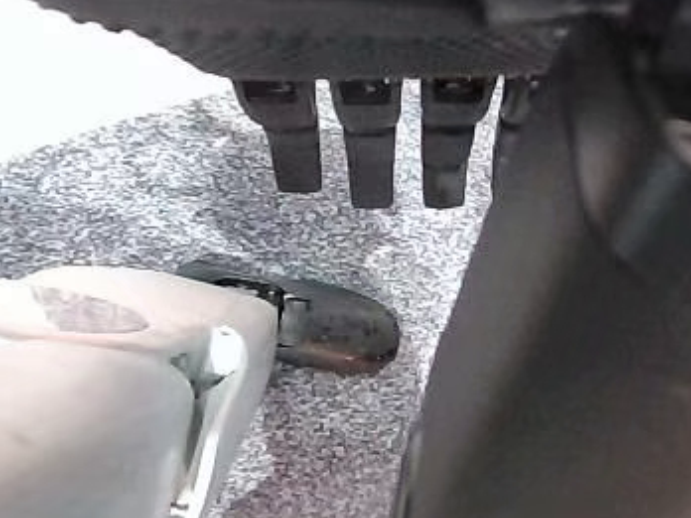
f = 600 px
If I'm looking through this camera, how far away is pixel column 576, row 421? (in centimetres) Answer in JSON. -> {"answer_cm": 6.6}
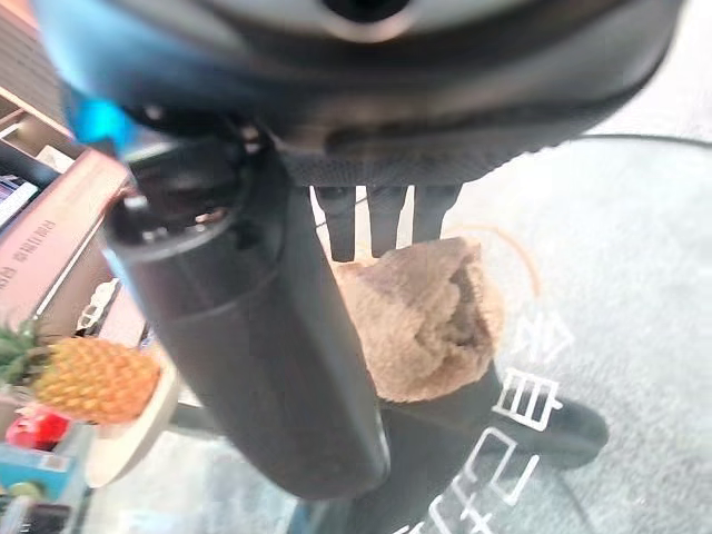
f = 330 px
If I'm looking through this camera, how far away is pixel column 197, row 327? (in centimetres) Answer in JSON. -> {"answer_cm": 5.4}
